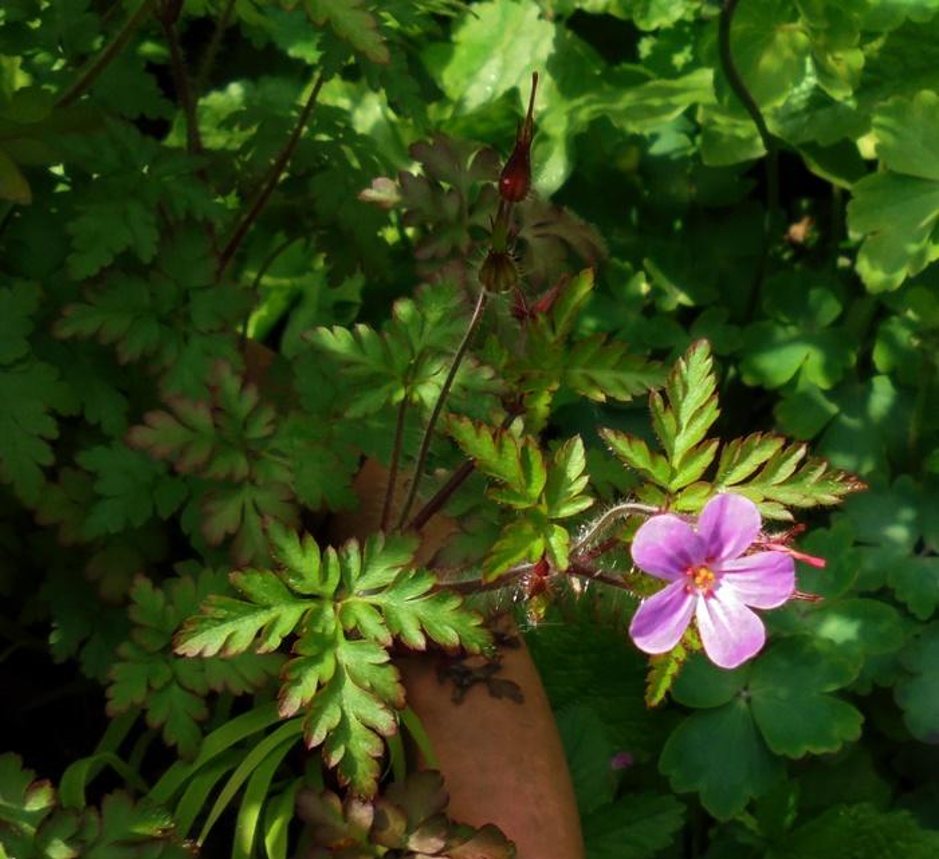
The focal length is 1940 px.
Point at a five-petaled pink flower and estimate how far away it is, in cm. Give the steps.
Position in the image: (710, 580)
Edges: (668, 650), (734, 495)
Span in pixels = √((734 - 668)² + (650 - 495)²) = 168 px
Physical span ≈ 2.1 cm
Depth = focal length × physical span / span in pixels = 1940 × 2.1 / 168 = 24.2 cm
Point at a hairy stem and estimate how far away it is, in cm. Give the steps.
Position in the image: (439, 405)
Edges: (396, 528), (484, 290)
Span in pixels = √((484 - 396)² + (528 - 290)²) = 254 px
Physical span ≈ 3.5 cm
Depth = focal length × physical span / span in pixels = 1940 × 3.5 / 254 = 26.7 cm
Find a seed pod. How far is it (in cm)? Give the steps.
Position in the image: (521, 156)
Edges: (510, 201), (537, 73)
Span in pixels = √((537 - 510)² + (201 - 73)²) = 131 px
Physical span ≈ 1.6 cm
Depth = focal length × physical span / span in pixels = 1940 × 1.6 / 131 = 23.7 cm
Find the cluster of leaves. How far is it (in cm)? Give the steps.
Position in the image: (337, 638)
Edges: (213, 595), (479, 651)
Span in pixels = √((479 - 213)² + (651 - 595)²) = 272 px
Physical span ≈ 3.6 cm
Depth = focal length × physical span / span in pixels = 1940 × 3.6 / 272 = 25.7 cm
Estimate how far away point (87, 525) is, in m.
0.285
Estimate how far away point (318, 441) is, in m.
0.288
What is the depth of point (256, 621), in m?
0.257
